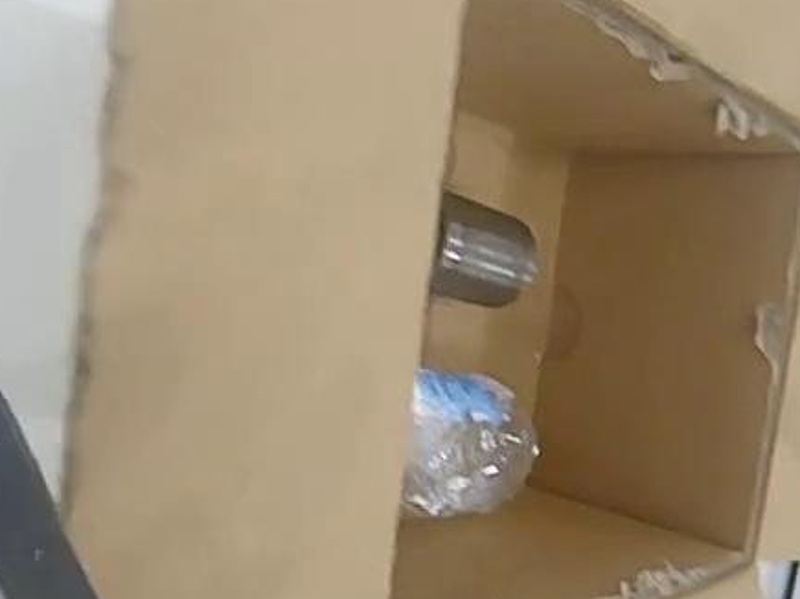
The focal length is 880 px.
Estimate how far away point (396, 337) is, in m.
0.235
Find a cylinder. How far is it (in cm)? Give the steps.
Location: (488, 252)
Edge pixels: (475, 306), (494, 211)
Size in pixels = √((494 - 475)² + (306 - 211)²) = 97 px
Physical size ≈ 4.9 cm
Distance = focal length × physical size / size in pixels = 880 × 4.9 / 97 = 44.5 cm
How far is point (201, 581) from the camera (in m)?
0.184
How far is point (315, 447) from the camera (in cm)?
21.6
